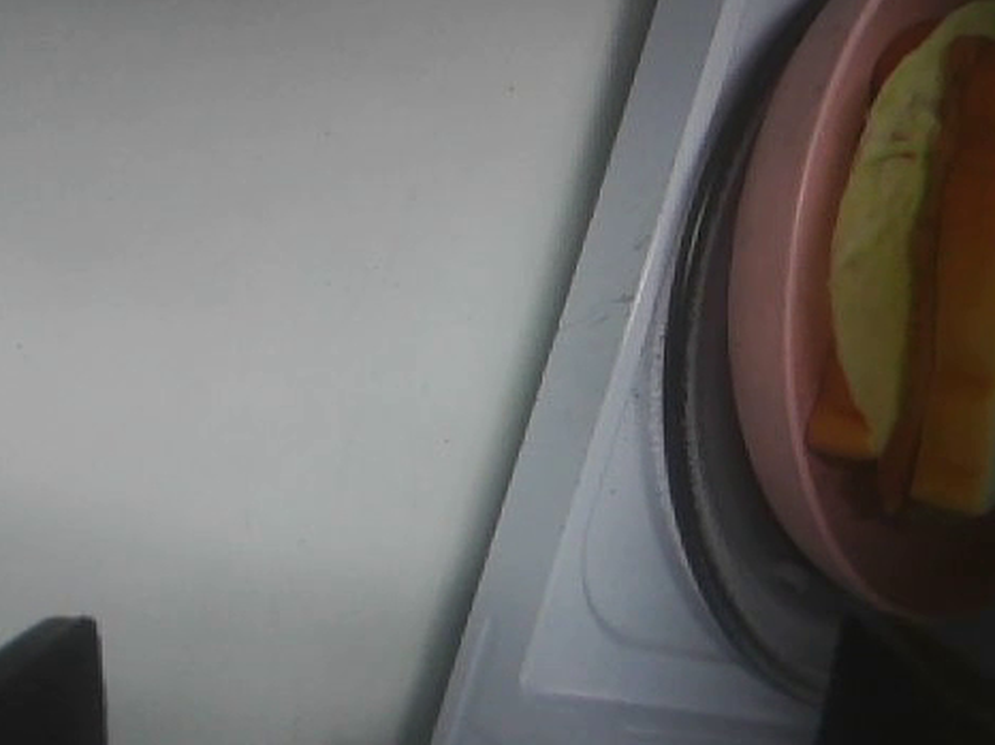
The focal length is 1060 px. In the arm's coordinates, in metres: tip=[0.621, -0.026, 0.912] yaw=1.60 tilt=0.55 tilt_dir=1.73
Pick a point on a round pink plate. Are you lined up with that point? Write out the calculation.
Round pink plate: at (917, 564)
Going straight down, the gripper lands at: (90, 371)
Gap right in the image ≈ 0.225 m
Gap up in the image ≈ -0.074 m
Image right, in the arm's axes = (cos(yaw), sin(yaw)) = (cos(1.60), sin(1.60)) = (-0.029, 1.000)
Image up, in the arm's axes = (-sin(yaw), cos(yaw)) = (-1.000, -0.029)
Move = gap right × image right + gap up × image up = 0.225 × (-0.029, 1.000) + (-0.074) × (-1.000, -0.029) = (0.067, 0.227) m
Target = tip + move = (0.621, -0.026) + (0.067, 0.227) = (0.688, 0.201) m
Length of the move = √(0.067² + 0.227²) = 0.237 m
Lined up (within 0.02 m)? 0.237 ≥ 0.02, so no
